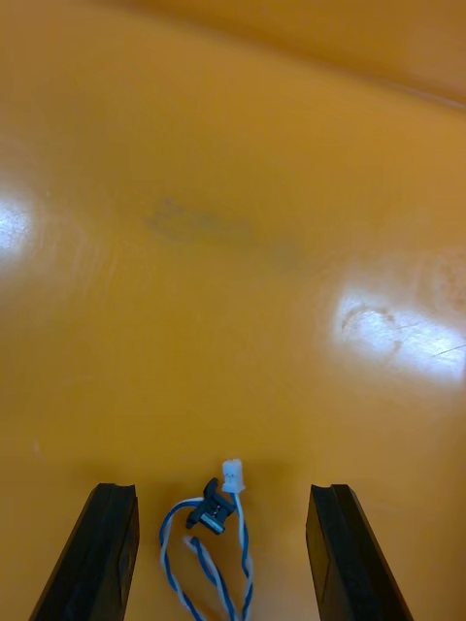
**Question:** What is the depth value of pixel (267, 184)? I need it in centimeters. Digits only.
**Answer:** 12.2

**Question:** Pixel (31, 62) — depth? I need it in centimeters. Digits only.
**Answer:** 12.0

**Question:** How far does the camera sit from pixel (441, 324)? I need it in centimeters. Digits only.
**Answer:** 12.3

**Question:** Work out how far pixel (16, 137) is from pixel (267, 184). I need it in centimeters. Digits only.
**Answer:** 8.0

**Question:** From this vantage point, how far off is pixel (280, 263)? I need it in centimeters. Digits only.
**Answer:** 12.1

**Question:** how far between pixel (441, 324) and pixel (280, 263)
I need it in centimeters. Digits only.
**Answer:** 5.6

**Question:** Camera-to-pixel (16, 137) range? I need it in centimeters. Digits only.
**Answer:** 11.8

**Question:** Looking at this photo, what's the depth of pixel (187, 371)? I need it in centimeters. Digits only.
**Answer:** 11.7

